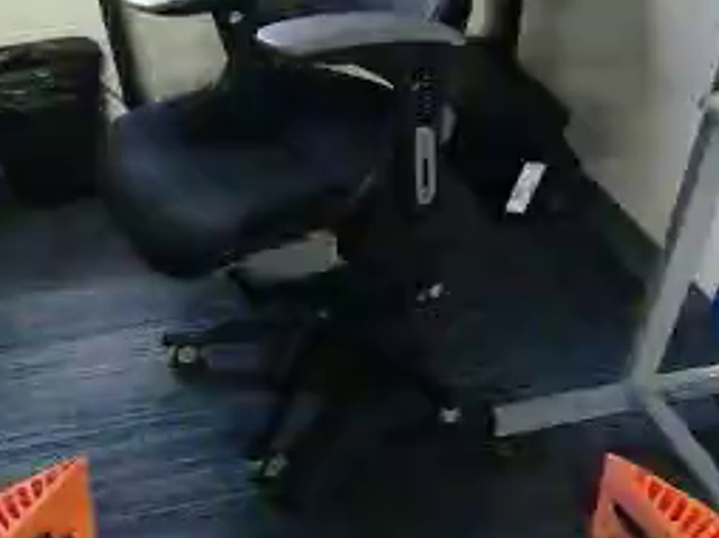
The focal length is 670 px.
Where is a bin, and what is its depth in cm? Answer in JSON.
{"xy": [35, 117], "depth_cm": 181.0}
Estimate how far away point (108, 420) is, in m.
1.356
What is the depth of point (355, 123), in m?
1.073
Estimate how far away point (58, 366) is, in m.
1.476
